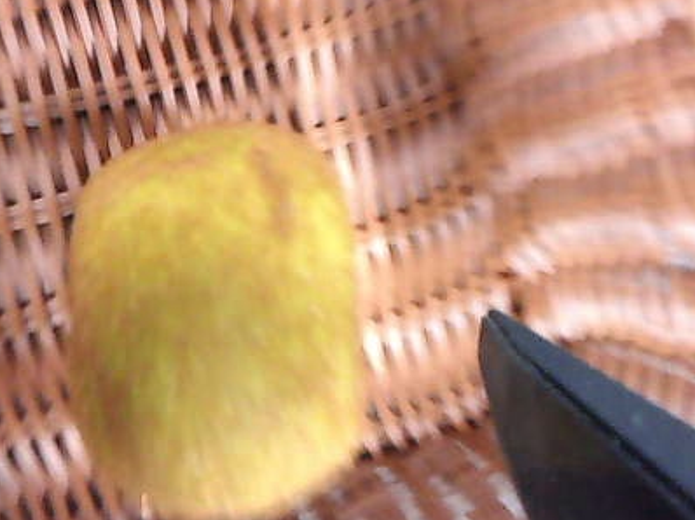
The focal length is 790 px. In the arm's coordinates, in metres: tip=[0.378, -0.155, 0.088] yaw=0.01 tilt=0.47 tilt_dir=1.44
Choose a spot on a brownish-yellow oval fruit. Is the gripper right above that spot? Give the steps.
Brownish-yellow oval fruit: pixel (215, 323)
Going straight down, the gripper lands at: (241, 335)
Gap right in the image ~ -0.004 m
Gap up in the image ~ 0.002 m
Image right, in the arm's axes = (cos(yaw), sin(yaw)) = (cos(0.01), sin(0.01)) = (1.000, 0.010)
Image up, in the arm's axes = (-sin(yaw), cos(yaw)) = (-0.010, 1.000)
Move = gap right * image right + gap up * image up = -0.004 * (1.000, 0.010) + 0.002 * (-0.010, 1.000) = (-0.004, 0.002) m
Goal = tip + move = (0.378, -0.155) + (-0.004, 0.002) = (0.374, -0.153) m
Distance to move = sqrt((-0.004)**2 + 0.002**2) = 0.004 m
Lined up (within 0.02 m)? 0.004 < 0.02, so yes
